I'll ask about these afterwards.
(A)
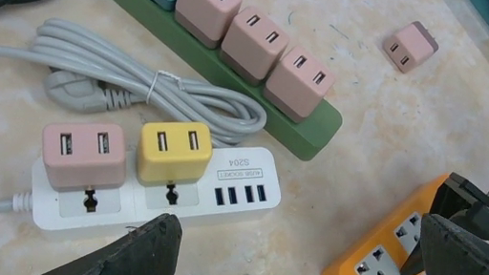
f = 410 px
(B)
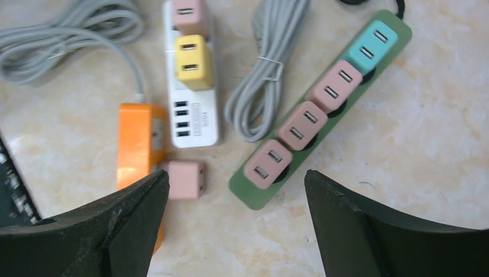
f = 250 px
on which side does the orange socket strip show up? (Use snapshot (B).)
left
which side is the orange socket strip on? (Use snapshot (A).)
right
